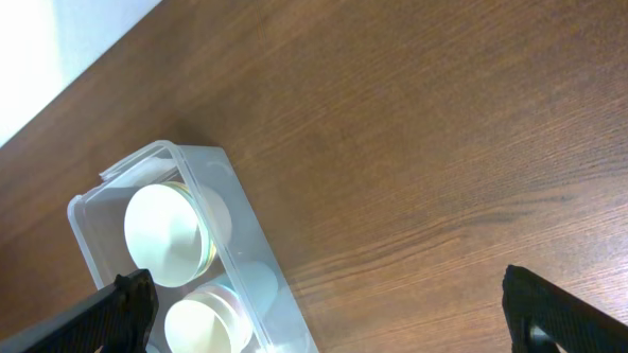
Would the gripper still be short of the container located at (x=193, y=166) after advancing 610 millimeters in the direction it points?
no
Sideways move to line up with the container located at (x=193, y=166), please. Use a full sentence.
Measured sideways from the fingers, the position of the container located at (x=193, y=166) is 134 millimeters left.
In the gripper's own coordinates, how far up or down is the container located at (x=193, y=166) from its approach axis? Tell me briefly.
The gripper should go 81 millimeters down.
